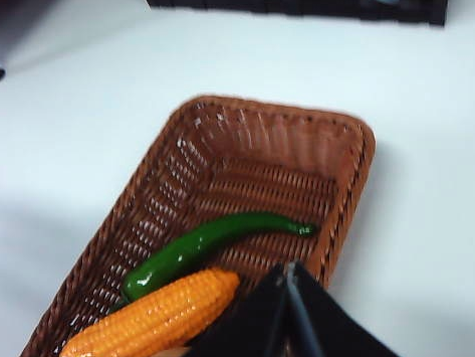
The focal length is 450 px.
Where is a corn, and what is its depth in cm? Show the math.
Pixel: (167, 317)
Opposite edges: (138, 299), (164, 349)
Size in pixels = √((164 - 138)² + (349 - 299)²) = 56 px
Real size ≈ 4.1 cm
Depth = focal length × real size / size in pixels = 450 × 4.1 / 56 = 32.9 cm
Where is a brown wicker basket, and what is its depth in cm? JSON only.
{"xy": [225, 156], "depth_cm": 45.2}
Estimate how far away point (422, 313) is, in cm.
34.8
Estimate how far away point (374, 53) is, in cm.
51.0
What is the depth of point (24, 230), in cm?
47.0
